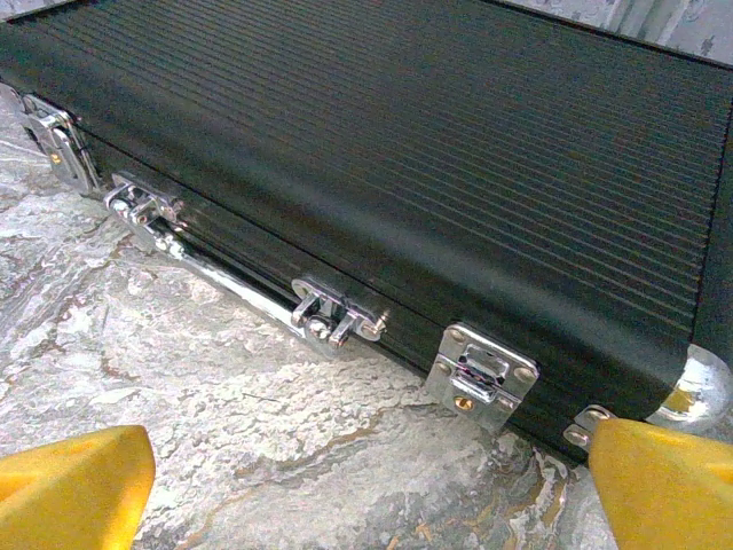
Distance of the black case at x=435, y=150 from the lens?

15.3 centimetres.

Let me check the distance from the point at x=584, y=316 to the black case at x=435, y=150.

7.4 centimetres.

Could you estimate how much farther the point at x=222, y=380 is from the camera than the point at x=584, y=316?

5.5 centimetres.

